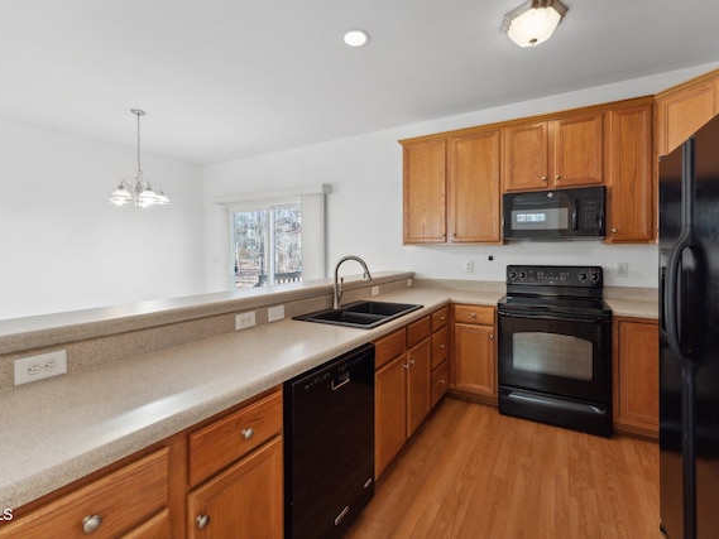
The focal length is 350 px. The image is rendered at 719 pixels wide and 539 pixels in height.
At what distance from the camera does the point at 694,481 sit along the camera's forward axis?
1131 millimetres

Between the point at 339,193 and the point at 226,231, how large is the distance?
2.06 meters

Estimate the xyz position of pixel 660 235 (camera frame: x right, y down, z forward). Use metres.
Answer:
(1.27, -0.14, 1.43)

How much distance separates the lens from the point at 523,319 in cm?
254

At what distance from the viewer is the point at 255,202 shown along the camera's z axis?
4999 millimetres

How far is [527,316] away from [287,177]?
11.3ft

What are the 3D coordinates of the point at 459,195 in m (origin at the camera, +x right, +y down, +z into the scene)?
(0.90, -0.67, 3.11)

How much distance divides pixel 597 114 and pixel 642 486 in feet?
8.06

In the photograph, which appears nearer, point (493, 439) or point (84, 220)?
point (493, 439)

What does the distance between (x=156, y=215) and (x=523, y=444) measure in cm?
496

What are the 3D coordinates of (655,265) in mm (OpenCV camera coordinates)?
(2291, -29, 2620)

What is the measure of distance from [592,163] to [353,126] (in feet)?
7.58

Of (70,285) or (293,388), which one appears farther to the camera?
(70,285)

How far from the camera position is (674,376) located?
1280mm

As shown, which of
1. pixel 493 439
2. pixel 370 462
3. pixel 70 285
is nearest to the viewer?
pixel 370 462

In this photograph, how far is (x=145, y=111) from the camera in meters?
3.42

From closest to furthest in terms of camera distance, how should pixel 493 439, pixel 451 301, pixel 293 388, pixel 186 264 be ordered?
pixel 293 388, pixel 493 439, pixel 451 301, pixel 186 264

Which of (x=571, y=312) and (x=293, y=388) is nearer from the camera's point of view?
(x=293, y=388)

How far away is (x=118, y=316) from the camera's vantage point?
138cm

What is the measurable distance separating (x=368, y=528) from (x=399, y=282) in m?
2.14

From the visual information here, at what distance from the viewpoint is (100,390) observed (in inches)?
42.7

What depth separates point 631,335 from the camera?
2.27 m

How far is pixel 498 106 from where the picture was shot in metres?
3.19
